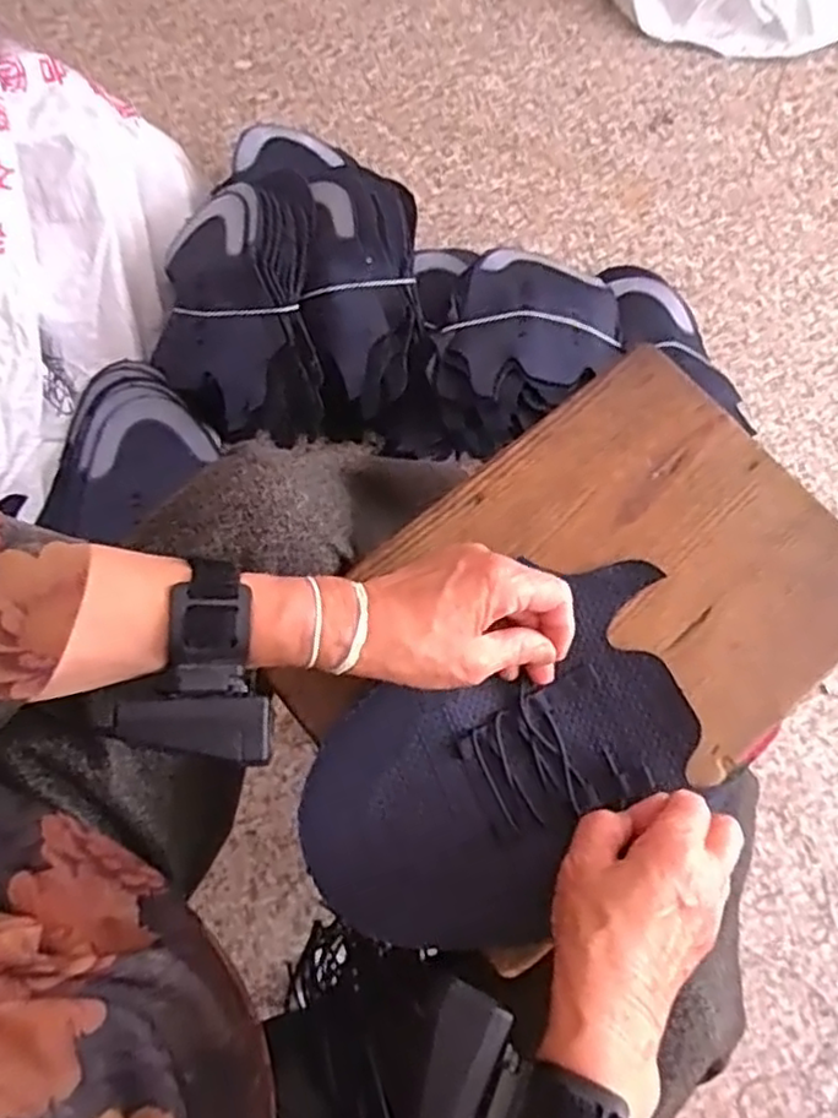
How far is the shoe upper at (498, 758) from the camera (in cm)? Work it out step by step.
Opposite edges: (320, 893), (679, 687)
Physical size: about 23.0 cm
Apparent size = sqrt((679 - 320)^2 + (893 - 687)^2) = 414 px
Focal length: about 790 px
Distance from the camera = focal length * physical size / apparent size = 790 * 23.0 / 414 = 43.9 cm
